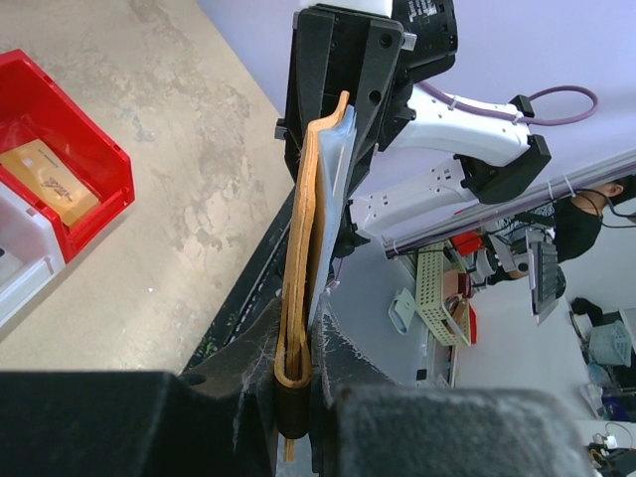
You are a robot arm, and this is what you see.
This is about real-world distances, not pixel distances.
Judging from the image, how far is point (106,271) from point (581,363)? -> They're about 3.090 m apart.
I need to know: is point (105,231) nearer the camera than point (612,118) is? Write 1 for yes and 0 for no. -> 1
How far off is point (581,363) from whoever took this picture? -> The depth is 2.633 m.
Tell me: point (398,131) or point (252,115), which is nearer the camera? -> Looks like point (398,131).
